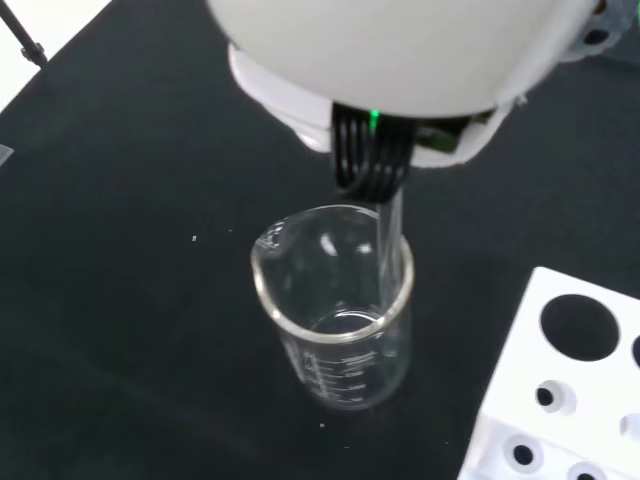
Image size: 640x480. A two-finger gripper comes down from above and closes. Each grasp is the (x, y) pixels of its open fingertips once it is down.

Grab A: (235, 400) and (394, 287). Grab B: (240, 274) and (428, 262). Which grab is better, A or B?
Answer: B

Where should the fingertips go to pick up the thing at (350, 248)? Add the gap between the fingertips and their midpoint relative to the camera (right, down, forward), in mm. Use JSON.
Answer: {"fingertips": [[236, 304], [435, 261]], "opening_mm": 90, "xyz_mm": [6, 19, 271]}

